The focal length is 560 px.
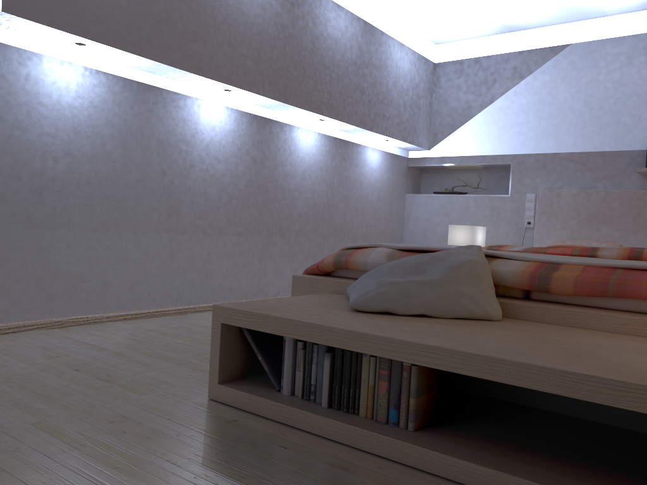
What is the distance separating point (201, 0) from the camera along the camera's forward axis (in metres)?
3.08

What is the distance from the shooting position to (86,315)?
2898 millimetres

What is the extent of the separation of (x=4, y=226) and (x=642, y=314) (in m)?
2.59

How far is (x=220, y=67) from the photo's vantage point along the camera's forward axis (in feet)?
10.6

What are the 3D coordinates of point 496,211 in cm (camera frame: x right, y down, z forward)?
(153, -27, 498)

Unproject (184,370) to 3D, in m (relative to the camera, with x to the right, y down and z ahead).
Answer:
(-0.53, 0.49, 2.12)

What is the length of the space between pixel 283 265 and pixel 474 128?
2292mm

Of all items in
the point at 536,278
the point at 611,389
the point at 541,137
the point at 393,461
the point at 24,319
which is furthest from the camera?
the point at 541,137

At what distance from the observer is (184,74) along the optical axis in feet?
10.2

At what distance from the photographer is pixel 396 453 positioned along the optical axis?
1383 mm

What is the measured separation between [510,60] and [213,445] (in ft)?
14.8

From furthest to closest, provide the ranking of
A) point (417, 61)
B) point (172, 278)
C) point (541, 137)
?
point (417, 61), point (541, 137), point (172, 278)

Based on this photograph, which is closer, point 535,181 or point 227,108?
point 227,108

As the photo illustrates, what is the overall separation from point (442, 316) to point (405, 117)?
3.50 m

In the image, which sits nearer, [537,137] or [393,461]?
[393,461]

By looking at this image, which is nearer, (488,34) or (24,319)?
(24,319)

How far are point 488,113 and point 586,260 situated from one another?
331cm

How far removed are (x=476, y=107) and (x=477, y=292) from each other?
146 inches

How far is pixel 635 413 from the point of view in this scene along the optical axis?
155 cm

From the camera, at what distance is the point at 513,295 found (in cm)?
199

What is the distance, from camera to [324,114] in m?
4.03

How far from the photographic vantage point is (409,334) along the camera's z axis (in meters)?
1.46

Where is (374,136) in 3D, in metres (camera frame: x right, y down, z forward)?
(0.43, -0.90, 4.77)
